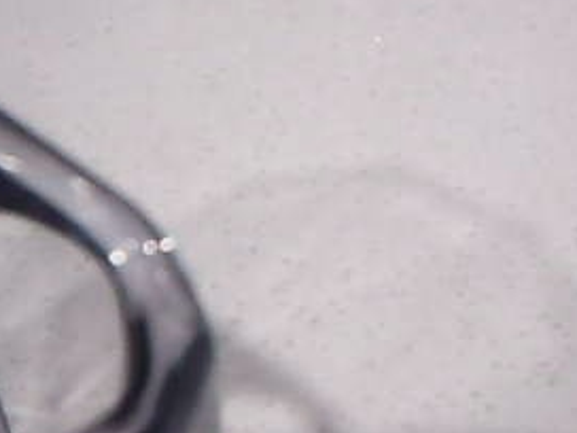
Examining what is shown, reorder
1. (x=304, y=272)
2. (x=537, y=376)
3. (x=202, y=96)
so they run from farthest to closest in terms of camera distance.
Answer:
(x=202, y=96) → (x=304, y=272) → (x=537, y=376)

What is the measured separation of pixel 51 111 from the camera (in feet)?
0.736

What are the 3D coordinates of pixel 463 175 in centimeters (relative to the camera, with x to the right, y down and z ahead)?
(3.6, -0.9, 20.0)

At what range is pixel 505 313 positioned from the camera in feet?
0.569

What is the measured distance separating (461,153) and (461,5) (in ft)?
0.183

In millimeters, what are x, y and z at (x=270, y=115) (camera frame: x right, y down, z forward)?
(-4, -23, 218)

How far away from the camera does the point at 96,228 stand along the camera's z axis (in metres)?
0.195

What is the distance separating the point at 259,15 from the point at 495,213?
88mm

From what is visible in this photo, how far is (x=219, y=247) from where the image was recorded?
0.190 metres

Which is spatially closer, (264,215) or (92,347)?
(92,347)

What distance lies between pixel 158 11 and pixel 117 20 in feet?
0.034

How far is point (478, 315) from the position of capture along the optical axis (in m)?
0.174

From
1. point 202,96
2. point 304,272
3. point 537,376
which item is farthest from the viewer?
point 202,96

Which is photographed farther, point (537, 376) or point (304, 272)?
point (304, 272)

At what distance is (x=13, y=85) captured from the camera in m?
0.232

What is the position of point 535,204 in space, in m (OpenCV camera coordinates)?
(0.050, -0.002, 0.192)

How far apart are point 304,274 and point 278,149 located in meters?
0.037

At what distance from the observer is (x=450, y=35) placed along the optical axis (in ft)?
0.769

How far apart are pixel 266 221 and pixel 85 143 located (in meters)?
0.049

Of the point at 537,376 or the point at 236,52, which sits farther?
the point at 236,52

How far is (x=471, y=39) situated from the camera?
232 mm

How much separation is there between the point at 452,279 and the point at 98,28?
118 millimetres

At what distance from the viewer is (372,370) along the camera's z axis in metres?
0.167
